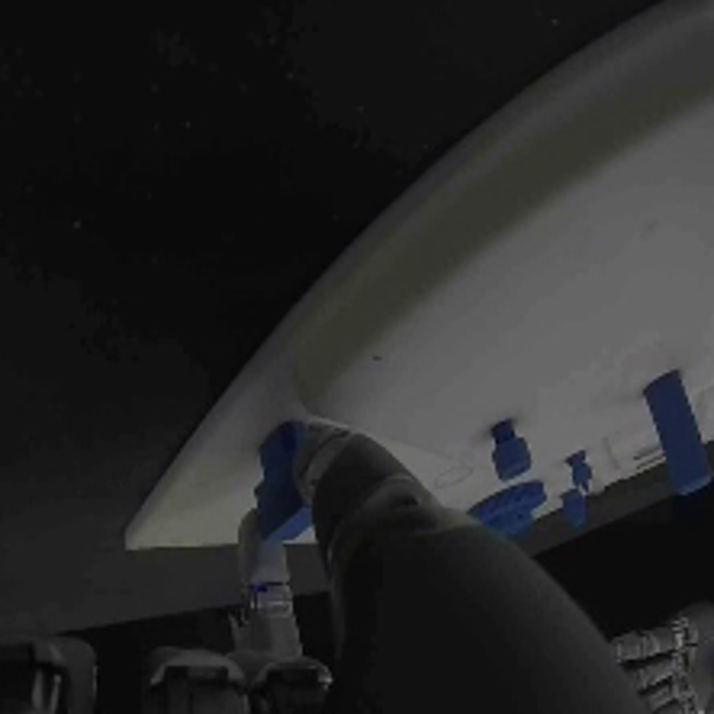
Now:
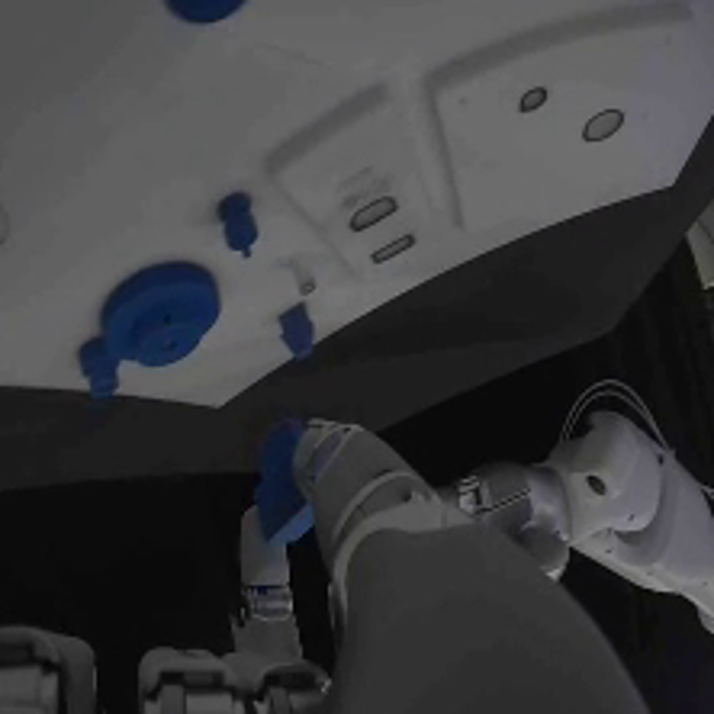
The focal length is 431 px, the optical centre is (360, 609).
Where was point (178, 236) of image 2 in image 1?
[544, 480]
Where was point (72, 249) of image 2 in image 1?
[491, 490]
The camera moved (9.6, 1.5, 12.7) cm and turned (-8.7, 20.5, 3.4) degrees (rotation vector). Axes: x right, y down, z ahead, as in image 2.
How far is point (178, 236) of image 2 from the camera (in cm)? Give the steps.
Same point in image 1: (544, 480)
Lens distortion: too large to triangulate
Depth by eye ≈ 15.0 cm
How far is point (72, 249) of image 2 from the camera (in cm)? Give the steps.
Same point in image 1: (491, 490)
Lens distortion: too large to triangulate
Depth by eye ≈ 12.4 cm
